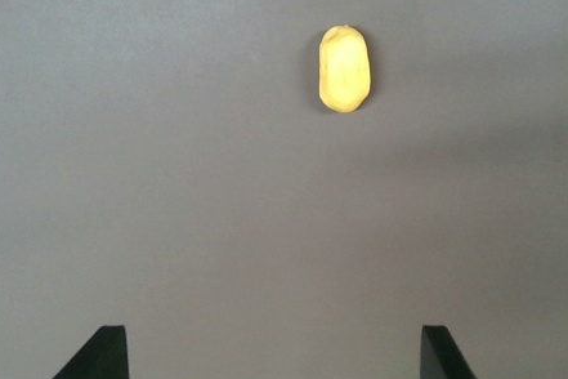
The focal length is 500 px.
* **measured fingertip distance to the pale yellow potato @ <344, 54>:** 40.7cm
